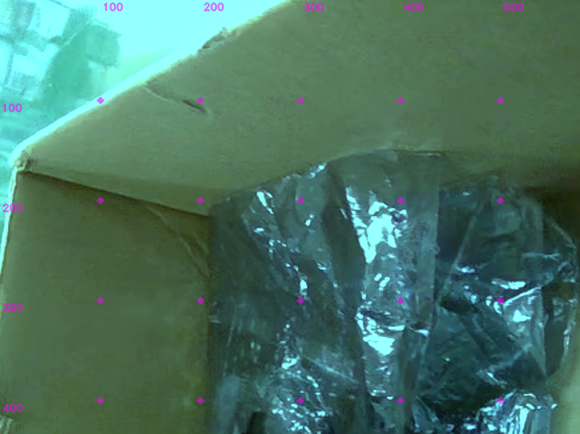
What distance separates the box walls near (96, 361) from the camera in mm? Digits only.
235

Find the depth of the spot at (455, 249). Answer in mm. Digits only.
206

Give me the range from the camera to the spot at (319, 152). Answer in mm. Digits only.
186

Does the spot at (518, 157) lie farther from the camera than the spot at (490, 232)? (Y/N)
N

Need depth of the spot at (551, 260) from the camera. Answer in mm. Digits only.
198

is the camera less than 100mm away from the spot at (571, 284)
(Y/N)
N

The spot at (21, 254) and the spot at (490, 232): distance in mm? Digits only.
192

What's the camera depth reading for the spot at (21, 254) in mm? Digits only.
220

